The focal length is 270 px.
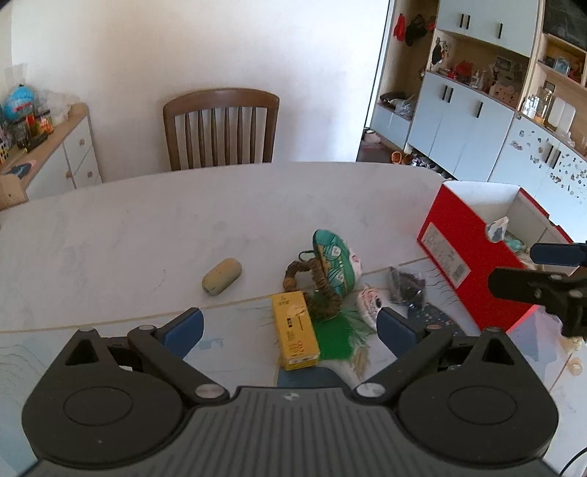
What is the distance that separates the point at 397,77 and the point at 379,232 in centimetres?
288.0

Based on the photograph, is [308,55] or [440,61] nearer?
[308,55]

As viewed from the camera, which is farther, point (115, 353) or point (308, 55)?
point (308, 55)

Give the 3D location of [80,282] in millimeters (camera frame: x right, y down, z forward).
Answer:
(-270, 42, 290)

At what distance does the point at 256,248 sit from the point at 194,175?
0.705ft

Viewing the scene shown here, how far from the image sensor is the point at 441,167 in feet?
6.827

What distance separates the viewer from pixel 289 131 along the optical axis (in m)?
1.185

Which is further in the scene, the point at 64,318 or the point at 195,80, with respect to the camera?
the point at 195,80

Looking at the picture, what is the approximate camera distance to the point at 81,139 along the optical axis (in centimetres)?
75.0

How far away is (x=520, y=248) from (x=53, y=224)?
0.822 m

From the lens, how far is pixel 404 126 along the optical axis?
92.66 inches

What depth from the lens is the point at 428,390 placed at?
0.057 m

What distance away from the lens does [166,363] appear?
72 mm

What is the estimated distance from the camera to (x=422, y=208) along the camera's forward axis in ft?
1.536

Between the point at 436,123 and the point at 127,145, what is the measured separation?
2.284 metres

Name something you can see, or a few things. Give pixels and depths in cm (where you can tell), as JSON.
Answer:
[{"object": "wooden chair", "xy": [220, 128], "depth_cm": 101.8}, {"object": "woven brown ring", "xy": [316, 290]}, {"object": "yellow box", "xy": [295, 336], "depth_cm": 24.7}]

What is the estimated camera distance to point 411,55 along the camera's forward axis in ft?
7.217

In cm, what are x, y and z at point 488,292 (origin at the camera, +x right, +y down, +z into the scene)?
(24.9, 5.2, 28.4)
